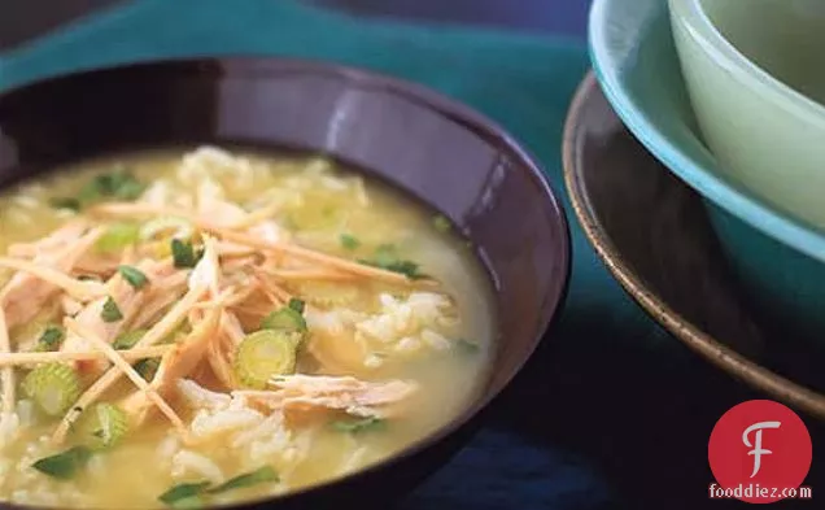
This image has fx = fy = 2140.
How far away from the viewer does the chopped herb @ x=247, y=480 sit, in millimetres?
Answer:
567 mm from the camera.
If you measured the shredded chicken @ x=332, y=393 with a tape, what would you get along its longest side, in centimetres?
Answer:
Around 4.9 cm, longest side.
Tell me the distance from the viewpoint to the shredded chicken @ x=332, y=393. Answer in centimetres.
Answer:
I'd say 58.7 cm.
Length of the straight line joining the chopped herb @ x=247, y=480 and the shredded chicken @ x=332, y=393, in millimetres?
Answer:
~37 mm
